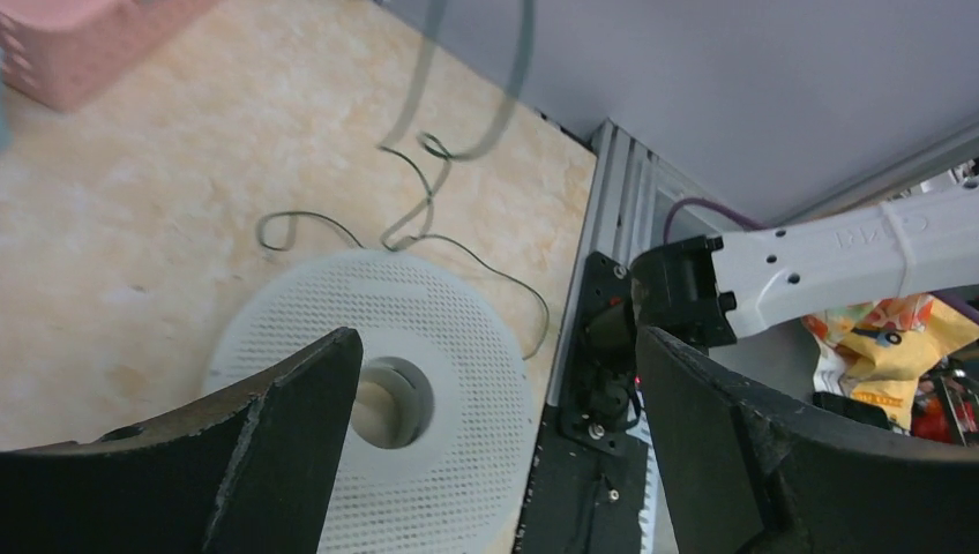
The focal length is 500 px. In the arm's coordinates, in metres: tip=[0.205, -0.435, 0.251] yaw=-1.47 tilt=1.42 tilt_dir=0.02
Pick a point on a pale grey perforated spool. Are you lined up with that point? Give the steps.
Pale grey perforated spool: pixel (426, 495)
Going straight down, the gripper lands at: (358, 445)
Error right in the image: about 0.043 m
Error up in the image: about -0.023 m
Image right, in the arm's axes = (cos(yaw), sin(yaw)) = (cos(-1.47), sin(-1.47)) = (0.101, -0.995)
Image up, in the arm's axes = (-sin(yaw), cos(yaw)) = (0.995, 0.101)
Move = error right * image right + error up * image up = 0.043 * (0.101, -0.995) + (-0.023) * (0.995, 0.101) = (-0.019, -0.045) m
Goal = tip + move = (0.205, -0.435) + (-0.019, -0.045) = (0.186, -0.480) m
Distance to move = sqrt((-0.019)^2 + (-0.045)^2) = 0.049 m
Lined up (within 0.02 m)? 0.049 >= 0.02, so no
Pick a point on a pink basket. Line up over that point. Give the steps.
Pink basket: pixel (73, 40)
Going straight down, the gripper lands at: (358, 445)
Error right in the image: about -0.198 m
Error up in the image: about 0.198 m
Image right, in the arm's axes = (cos(yaw), sin(yaw)) = (cos(-1.47), sin(-1.47)) = (0.101, -0.995)
Image up, in the arm's axes = (-sin(yaw), cos(yaw)) = (0.995, 0.101)
Move = error right * image right + error up * image up = -0.198 * (0.101, -0.995) + 0.198 * (0.995, 0.101) = (0.177, 0.217) m
Goal = tip + move = (0.205, -0.435) + (0.177, 0.217) = (0.382, -0.218) m
Distance to move = sqrt(0.177^2 + 0.217^2) = 0.280 m
Lined up to begin with (within 0.02 m)? 0.280 >= 0.02, so no
